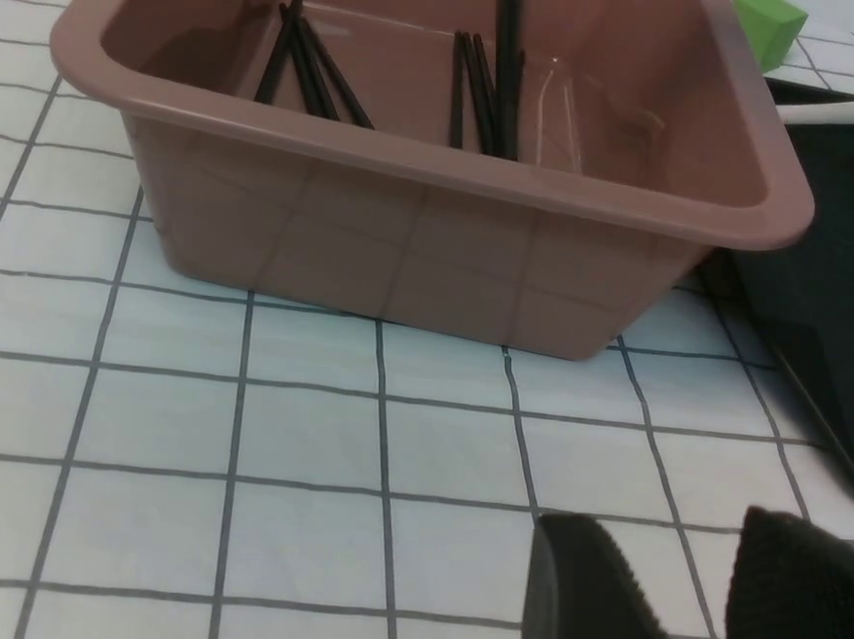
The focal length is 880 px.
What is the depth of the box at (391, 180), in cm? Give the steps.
True size ~ 21.7 cm
Edge pixels: (140, 180), (806, 180)
Apparent size = 806 - 140 = 666 px
Depth = focal length * true size / apparent size = 880 * 21.7 / 666 = 28.7 cm
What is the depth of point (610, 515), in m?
0.298
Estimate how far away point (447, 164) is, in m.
0.259
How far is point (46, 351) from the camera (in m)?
0.309
